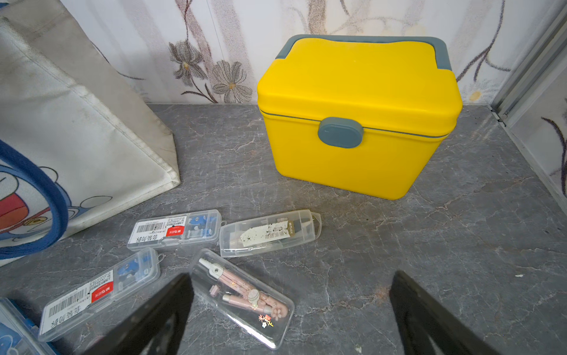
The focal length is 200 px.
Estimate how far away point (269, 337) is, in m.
0.215
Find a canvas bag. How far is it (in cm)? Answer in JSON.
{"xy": [77, 122], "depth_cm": 22.8}
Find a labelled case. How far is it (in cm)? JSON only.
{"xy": [115, 284], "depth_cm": 24.8}
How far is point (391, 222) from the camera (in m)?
0.277
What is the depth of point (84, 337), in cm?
23.2
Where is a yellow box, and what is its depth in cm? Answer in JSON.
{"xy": [363, 94], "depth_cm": 20.4}
